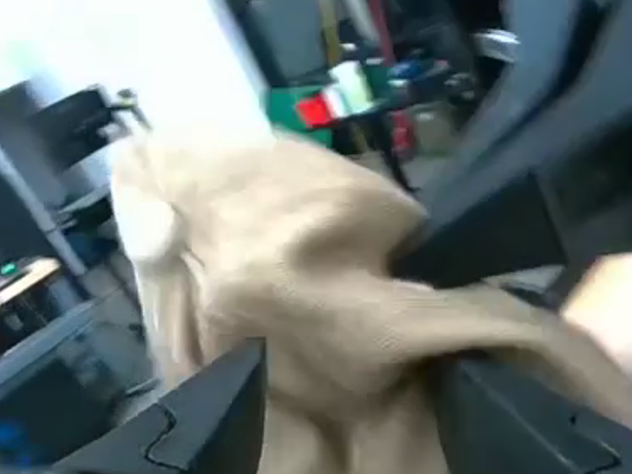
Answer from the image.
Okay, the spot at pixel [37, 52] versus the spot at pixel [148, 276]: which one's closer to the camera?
spot at pixel [148, 276]
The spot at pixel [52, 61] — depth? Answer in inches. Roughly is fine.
169
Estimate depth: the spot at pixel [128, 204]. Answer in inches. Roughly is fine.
6
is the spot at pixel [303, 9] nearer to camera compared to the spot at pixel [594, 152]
No
